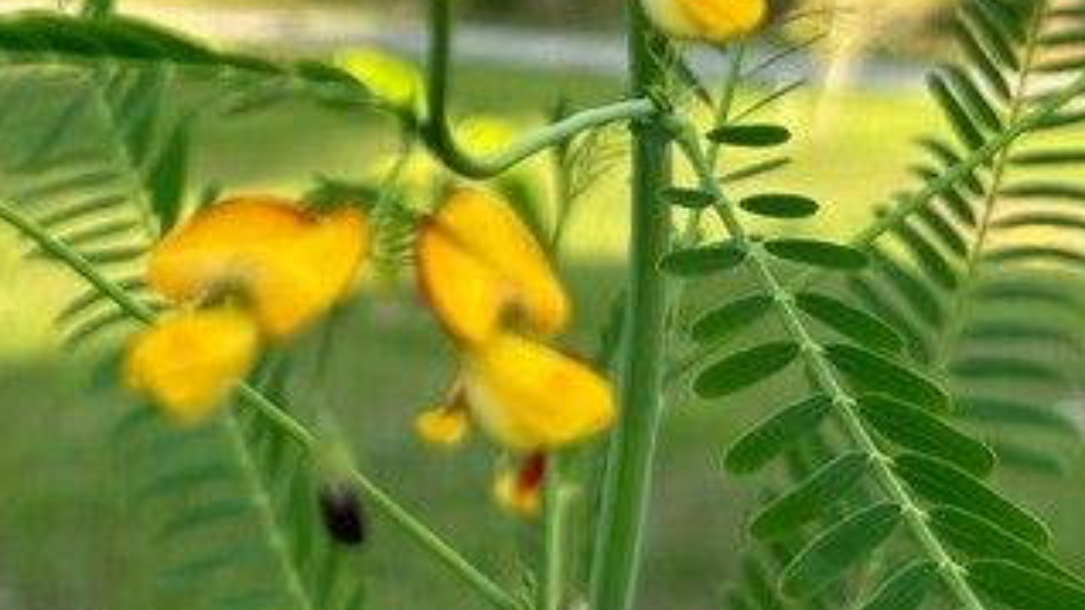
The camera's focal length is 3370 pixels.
Which sits closer to the camera, the spot at (854, 478) or the spot at (145, 52), in this frame?
the spot at (145, 52)
does the spot at (974, 342) sit closer to the lens than the spot at (206, 359) does
(Y/N)
N
How far is the yellow and red flower at (506, 339) from me, looking through this camera? A rough figure will do.
9 in
Measure the straight-line distance from the yellow and red flower at (506, 339) to the spot at (974, 342). A rough figure will do.
7 in
Between the spot at (854, 478) and the spot at (145, 52), how far is it? A rough figure will do.
3 in
